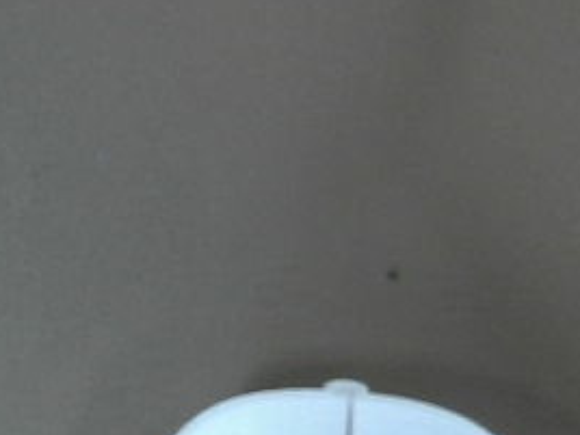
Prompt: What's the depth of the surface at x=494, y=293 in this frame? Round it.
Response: 16 cm

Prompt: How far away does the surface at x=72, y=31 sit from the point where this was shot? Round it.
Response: 15 cm

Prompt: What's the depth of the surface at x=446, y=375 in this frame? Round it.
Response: 16 cm

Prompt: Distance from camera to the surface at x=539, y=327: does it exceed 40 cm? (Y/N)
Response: N

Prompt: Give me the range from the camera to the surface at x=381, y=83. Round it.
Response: 15 cm

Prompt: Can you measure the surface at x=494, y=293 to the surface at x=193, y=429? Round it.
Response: 5 cm

